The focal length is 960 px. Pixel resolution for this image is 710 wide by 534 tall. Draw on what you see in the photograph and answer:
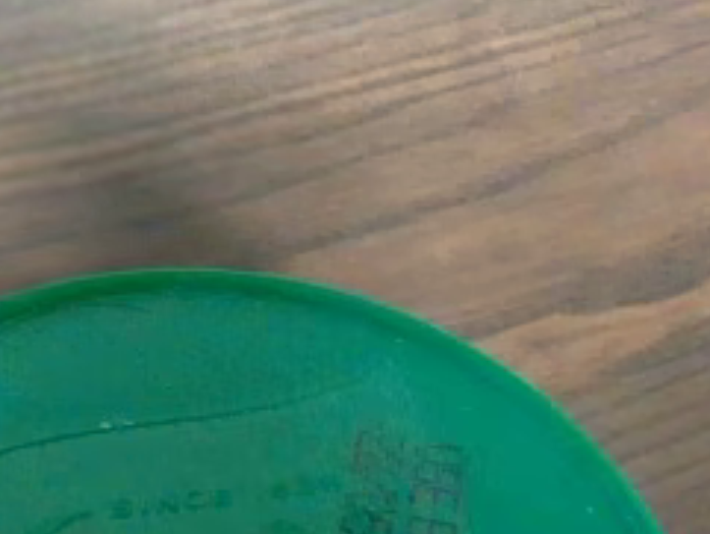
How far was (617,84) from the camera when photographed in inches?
9.97

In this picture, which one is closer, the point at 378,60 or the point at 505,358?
the point at 505,358

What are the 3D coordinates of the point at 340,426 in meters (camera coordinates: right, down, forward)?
(-0.001, 0.011, 0.068)

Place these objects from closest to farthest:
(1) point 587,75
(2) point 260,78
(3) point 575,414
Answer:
(3) point 575,414, (2) point 260,78, (1) point 587,75

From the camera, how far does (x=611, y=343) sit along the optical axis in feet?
0.705

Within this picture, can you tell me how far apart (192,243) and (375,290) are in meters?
0.040

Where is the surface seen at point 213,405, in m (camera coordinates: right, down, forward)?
(-0.010, 0.010, 0.067)

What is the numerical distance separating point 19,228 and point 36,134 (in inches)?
0.98

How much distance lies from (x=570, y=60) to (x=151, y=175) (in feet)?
0.367

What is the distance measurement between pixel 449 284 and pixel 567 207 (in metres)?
0.037

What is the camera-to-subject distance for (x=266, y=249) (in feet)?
0.676

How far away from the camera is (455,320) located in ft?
0.684

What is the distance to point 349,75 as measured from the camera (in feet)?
0.773

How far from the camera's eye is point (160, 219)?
0.203 m

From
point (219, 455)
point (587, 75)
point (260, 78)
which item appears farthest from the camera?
point (587, 75)

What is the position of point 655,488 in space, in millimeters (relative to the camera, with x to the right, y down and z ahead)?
(57, 43, 201)

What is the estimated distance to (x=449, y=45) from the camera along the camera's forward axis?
247 millimetres

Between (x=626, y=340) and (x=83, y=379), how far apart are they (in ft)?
0.548

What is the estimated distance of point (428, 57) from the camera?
244 mm

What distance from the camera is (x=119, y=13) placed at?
0.752 feet

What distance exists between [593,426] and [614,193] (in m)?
0.059

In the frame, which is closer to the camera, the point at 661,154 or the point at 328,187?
the point at 328,187

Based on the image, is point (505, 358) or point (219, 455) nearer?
point (219, 455)
